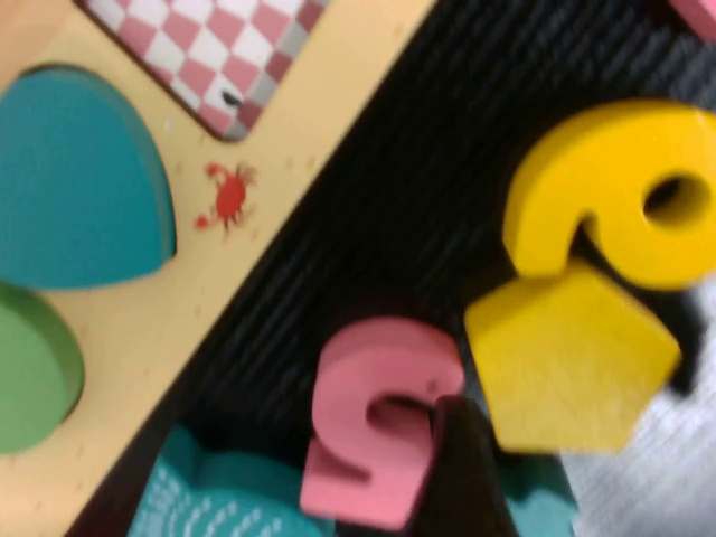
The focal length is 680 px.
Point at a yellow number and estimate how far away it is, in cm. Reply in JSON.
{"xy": [610, 200], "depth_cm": 10.5}
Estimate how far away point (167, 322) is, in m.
0.121
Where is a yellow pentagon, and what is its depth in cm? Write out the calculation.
Location: (571, 364)
Opposite edges: (482, 387), (669, 334)
Size in pixels = sqrt((669 - 482)^2 + (387 - 334)^2) = 194 px
Actual size ≈ 3.2 cm
Distance from the camera = focal length * actual size / size in pixels = 680 * 3.2 / 194 = 11.2 cm
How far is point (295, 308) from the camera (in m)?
0.126
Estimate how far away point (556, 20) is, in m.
0.107
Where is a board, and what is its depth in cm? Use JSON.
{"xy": [257, 256], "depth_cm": 11.6}
